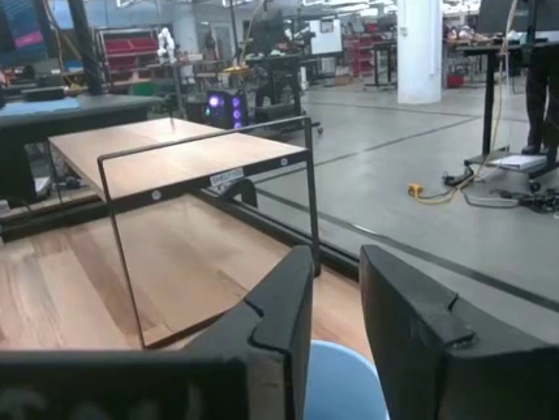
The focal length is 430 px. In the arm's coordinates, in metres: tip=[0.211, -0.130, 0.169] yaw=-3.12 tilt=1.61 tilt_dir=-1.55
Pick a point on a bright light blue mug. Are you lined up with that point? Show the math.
Bright light blue mug: at (331, 381)
Spot straight below the gripper: below the image
Offset right in the image ≈ 0.007 m
Offset up in the image ≈ 0.092 m
Image right, in the arm's axes = (cos(yaw), sin(yaw)) = (cos(-3.12), sin(-3.12)) = (-1.000, -0.022)
Image up, in the arm's axes = (-sin(yaw), cos(yaw)) = (0.022, -1.000)
Move = offset right × image right + offset up × image up = 0.007 × (-1.000, -0.022) + 0.092 × (0.022, -1.000) = (-0.005, -0.092) m
New position = tip + move = (0.211, -0.130) + (-0.005, -0.092) = (0.206, -0.222) m
Length of the move = √((-0.005)² + (-0.092)²) = 0.092 m
Lined up (within 0.02 m)? 0.092 ≥ 0.02, so no
